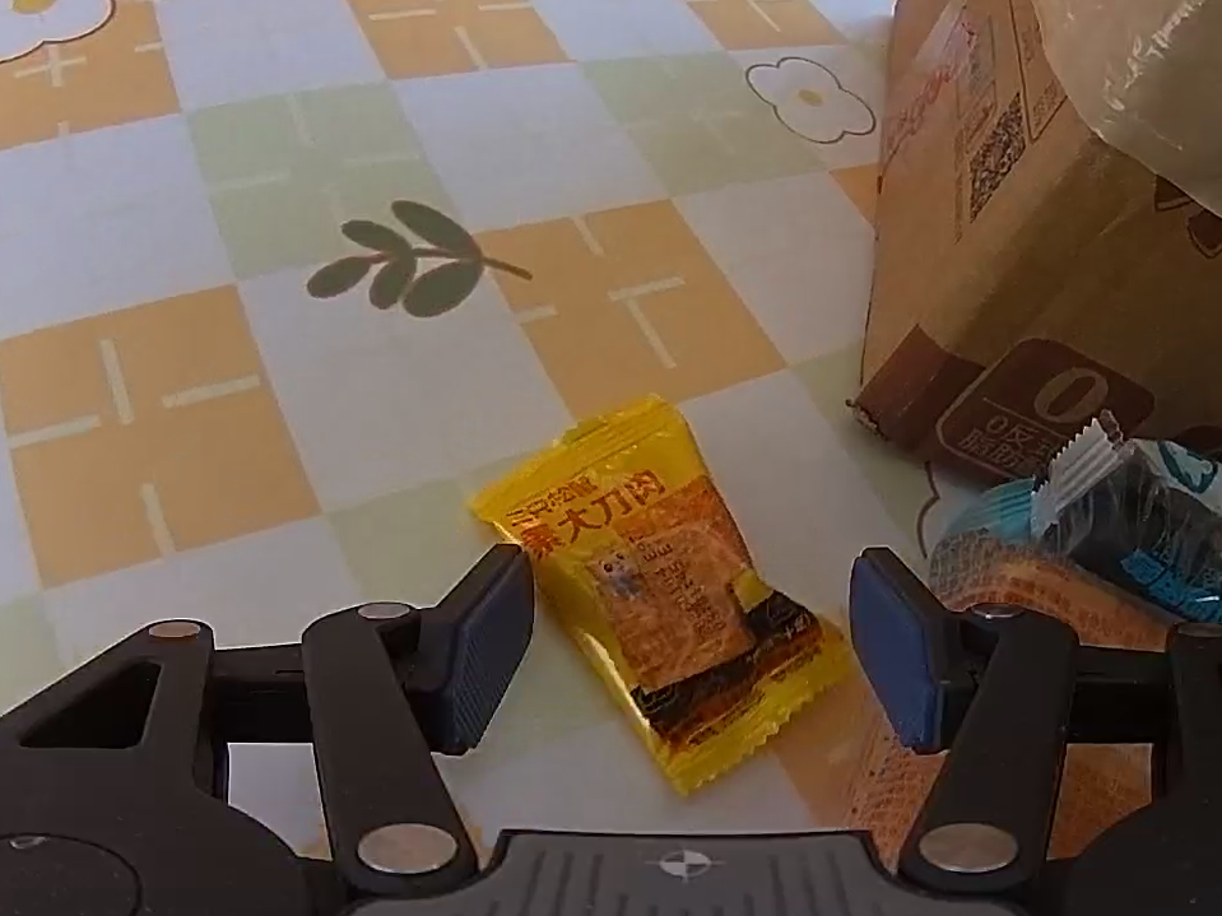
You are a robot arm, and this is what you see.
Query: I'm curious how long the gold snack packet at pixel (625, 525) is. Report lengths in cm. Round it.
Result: 7
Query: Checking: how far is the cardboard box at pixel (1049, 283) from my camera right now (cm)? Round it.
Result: 17
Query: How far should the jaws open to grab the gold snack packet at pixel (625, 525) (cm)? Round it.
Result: 4
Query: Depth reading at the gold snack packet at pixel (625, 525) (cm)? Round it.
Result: 17
